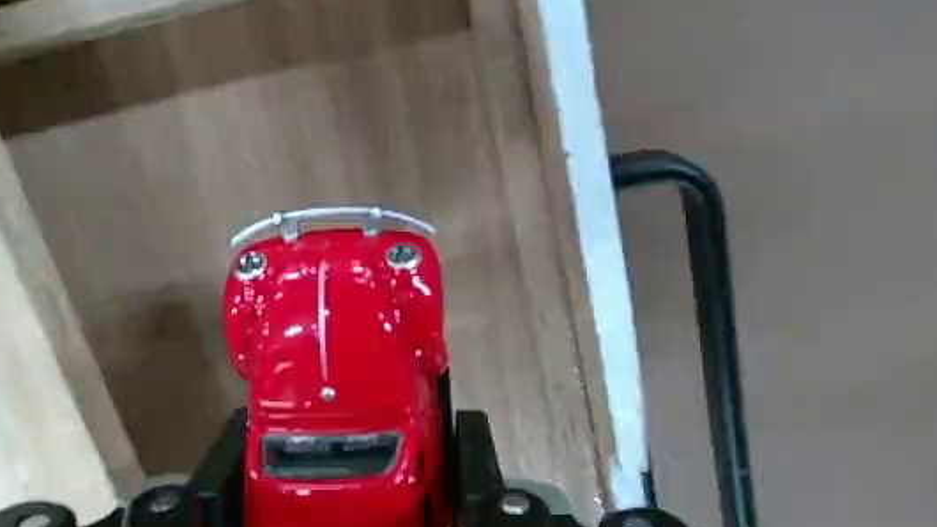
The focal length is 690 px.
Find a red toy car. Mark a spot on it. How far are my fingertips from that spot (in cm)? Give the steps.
Where the fingertips would meet: pixel (362, 442), depth: about 15.6 cm
Red toy car: pixel (331, 308), depth: about 12.5 cm
Ahead = object depth - fingertip depth = 12.5 - 15.6 = -3.1 cm
Right of the fingertips: about -0.4 cm
Down from the fingertips: about -3.5 cm
Total distance = sqrt(ahead^2 + right^2 + down^2) = sqrt((-3.1)^2 + (-0.4)^2 + (-3.5)^2) = 4.7 cm
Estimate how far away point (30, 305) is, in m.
0.141
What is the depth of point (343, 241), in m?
0.132
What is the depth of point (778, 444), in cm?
36.7
